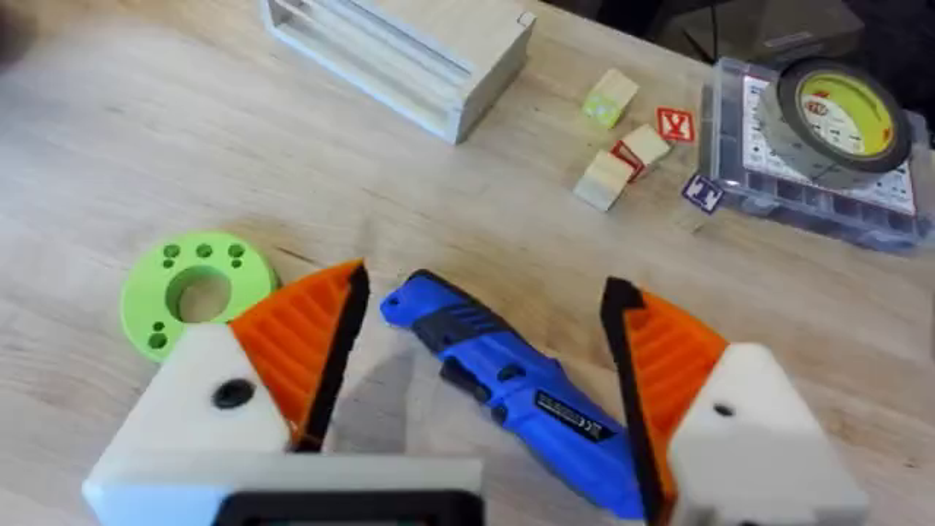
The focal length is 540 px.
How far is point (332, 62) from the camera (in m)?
0.43
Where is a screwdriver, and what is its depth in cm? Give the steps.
Position in the image: (510, 387)
Edges: (499, 425), (556, 360)
Apparent size = √((556 − 499)² + (425 − 360)²) = 86 px
Actual size ≈ 5.2 cm
Depth = focal length × actual size ÷ apparent size = 540 × 5.2 ÷ 86 = 32.7 cm
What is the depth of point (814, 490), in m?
0.13
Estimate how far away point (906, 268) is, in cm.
44.4
